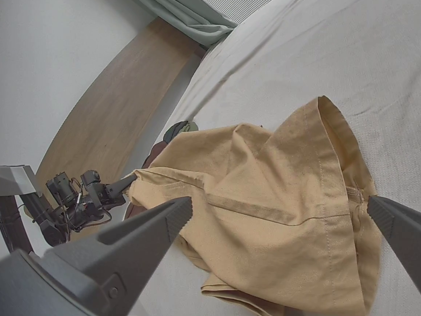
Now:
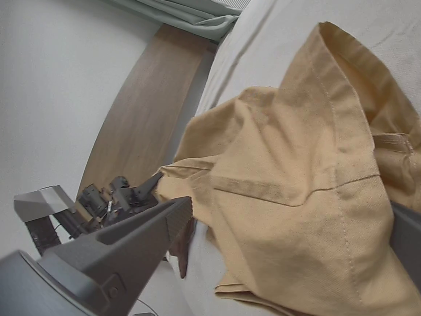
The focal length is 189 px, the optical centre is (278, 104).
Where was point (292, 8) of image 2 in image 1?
[289, 48]
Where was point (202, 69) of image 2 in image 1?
[185, 71]
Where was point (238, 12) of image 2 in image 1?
[233, 25]
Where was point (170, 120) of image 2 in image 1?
[144, 116]
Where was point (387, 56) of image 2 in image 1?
[360, 126]
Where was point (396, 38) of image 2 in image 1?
[370, 114]
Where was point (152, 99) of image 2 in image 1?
[130, 90]
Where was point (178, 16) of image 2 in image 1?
[174, 14]
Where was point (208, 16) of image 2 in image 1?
[203, 22]
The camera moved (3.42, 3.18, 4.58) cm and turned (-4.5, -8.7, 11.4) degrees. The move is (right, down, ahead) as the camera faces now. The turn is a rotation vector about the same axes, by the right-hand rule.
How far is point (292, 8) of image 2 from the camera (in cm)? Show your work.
In image 1: (289, 48)
Lens distortion: too large to triangulate
Depth ~ 40.8 cm
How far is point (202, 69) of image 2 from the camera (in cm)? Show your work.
In image 1: (185, 71)
Lens distortion: too large to triangulate
Depth ~ 132.6 cm
